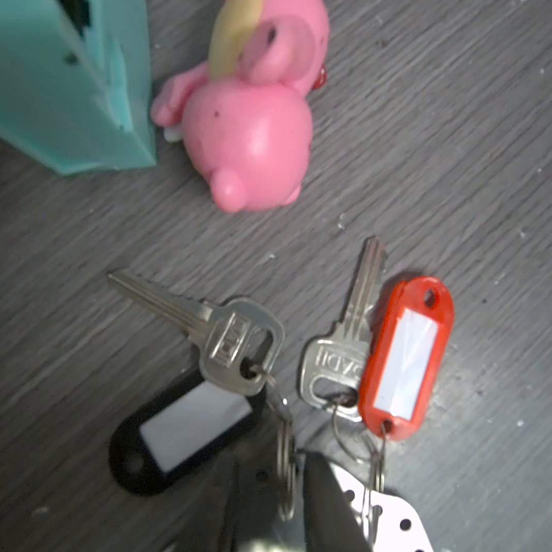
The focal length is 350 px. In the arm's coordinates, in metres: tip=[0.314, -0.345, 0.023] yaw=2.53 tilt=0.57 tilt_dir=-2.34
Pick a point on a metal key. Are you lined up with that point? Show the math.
Metal key: pixel (226, 328)
Going straight down, the gripper lands at: (261, 461)
Error right in the image ≈ -0.010 m
Error up in the image ≈ 0.037 m
Image right, in the arm's axes = (cos(yaw), sin(yaw)) = (cos(2.53), sin(2.53)) = (-0.819, 0.574)
Image up, in the arm's axes = (-sin(yaw), cos(yaw)) = (-0.574, -0.819)
Move = error right × image right + error up × image up = -0.010 × (-0.819, 0.574) + 0.037 × (-0.574, -0.819) = (-0.013, -0.036) m
Goal = tip + move = (0.314, -0.345) + (-0.013, -0.036) = (0.301, -0.381) m
Length of the move = √((-0.013)² + (-0.036)²) = 0.038 m
Lined up (within 0.02 m)? 0.038 ≥ 0.02, so no
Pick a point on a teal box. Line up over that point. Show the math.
Teal box: pixel (29, 52)
Going straight down, the gripper lands at: (261, 461)
Error right in the image ≈ -0.040 m
Error up in the image ≈ 0.078 m
Image right, in the arm's axes = (cos(yaw), sin(yaw)) = (cos(2.53), sin(2.53)) = (-0.819, 0.574)
Image up, in the arm's axes = (-sin(yaw), cos(yaw)) = (-0.574, -0.819)
Move = error right × image right + error up × image up = -0.040 × (-0.819, 0.574) + 0.078 × (-0.574, -0.819) = (-0.012, -0.087) m
Goal = tip + move = (0.314, -0.345) + (-0.012, -0.087) = (0.302, -0.432) m
Length of the move = √((-0.012)² + (-0.087)²) = 0.088 m
Lined up before the move (within 0.02 m)? 0.088 ≥ 0.02, so no
